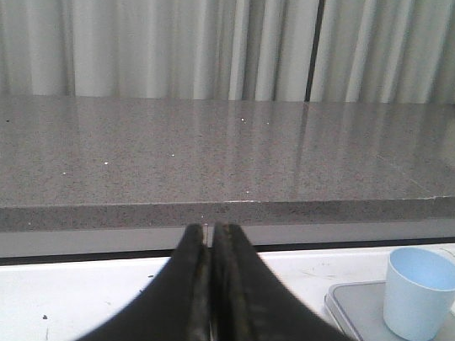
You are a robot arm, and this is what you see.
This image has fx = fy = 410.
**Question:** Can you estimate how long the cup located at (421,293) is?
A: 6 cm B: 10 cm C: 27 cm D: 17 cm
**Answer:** B

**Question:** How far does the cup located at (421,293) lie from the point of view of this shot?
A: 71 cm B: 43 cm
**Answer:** B

